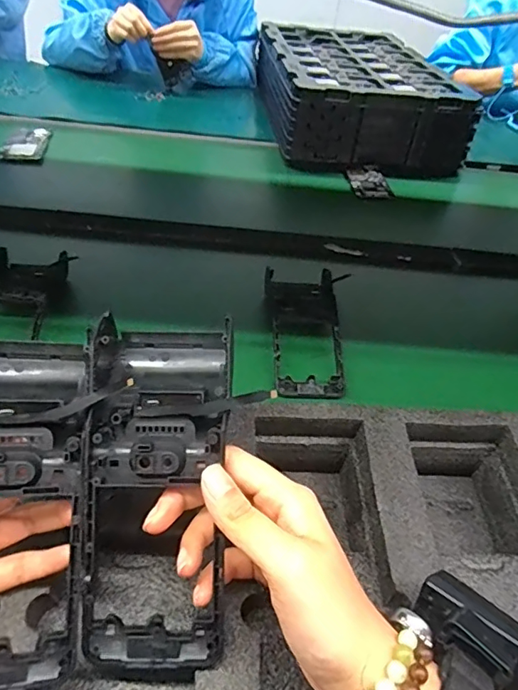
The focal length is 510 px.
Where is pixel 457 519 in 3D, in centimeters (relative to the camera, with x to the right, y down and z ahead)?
(16.0, 14.1, 41.2)

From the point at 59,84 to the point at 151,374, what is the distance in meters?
1.000

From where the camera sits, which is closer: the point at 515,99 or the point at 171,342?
the point at 171,342

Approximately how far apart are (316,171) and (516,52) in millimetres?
681

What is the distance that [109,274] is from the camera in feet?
2.198

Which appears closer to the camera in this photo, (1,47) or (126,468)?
(126,468)

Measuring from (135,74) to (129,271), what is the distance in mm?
751

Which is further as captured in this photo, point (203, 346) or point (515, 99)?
point (515, 99)

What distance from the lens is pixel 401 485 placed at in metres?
0.351

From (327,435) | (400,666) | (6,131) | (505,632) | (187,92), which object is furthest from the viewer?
(187,92)

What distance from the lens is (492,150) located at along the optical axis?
117.7cm

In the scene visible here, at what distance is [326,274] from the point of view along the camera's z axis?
61.1cm

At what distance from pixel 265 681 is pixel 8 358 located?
0.235 m

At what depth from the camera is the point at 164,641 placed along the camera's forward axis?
263mm

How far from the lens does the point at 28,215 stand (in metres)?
0.697

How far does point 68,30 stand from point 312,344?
0.931 meters

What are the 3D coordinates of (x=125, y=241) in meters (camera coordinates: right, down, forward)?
(-0.180, -0.139, 0.687)

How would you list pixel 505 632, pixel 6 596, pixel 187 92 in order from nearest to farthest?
pixel 505 632, pixel 6 596, pixel 187 92

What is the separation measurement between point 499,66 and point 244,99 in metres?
0.584

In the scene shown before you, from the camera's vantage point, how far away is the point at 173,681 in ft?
0.918

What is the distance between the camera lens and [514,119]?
44.98 inches

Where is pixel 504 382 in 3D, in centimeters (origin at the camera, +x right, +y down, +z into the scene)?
(27.1, 4.1, 56.4)

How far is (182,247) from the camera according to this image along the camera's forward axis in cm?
69.4
